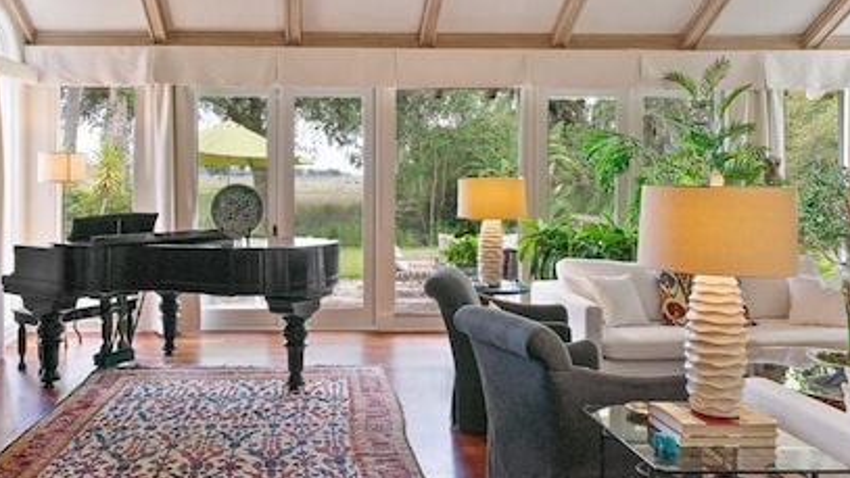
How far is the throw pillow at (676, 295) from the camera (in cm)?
546.5
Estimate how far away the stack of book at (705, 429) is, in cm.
264.3
